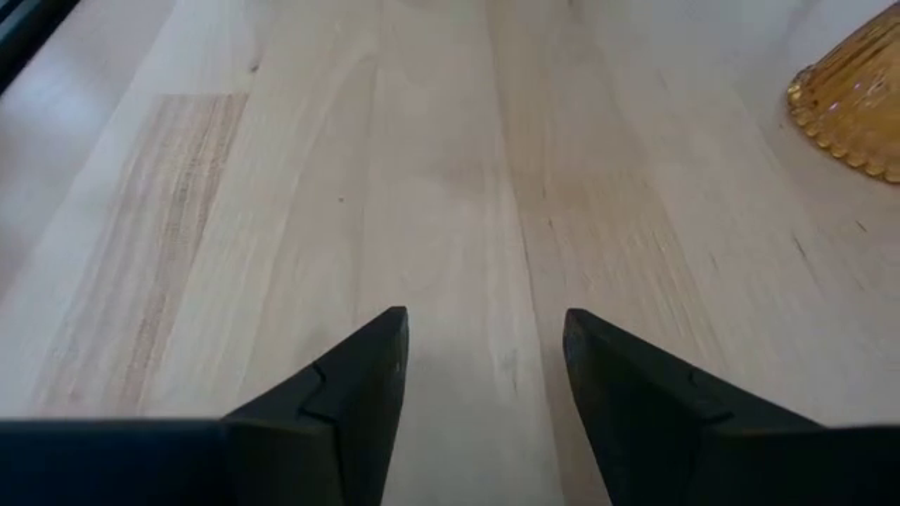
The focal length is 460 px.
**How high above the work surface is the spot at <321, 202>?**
0.0 in.

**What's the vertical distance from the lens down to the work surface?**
4.3 in.

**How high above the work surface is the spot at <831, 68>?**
0.6 in.

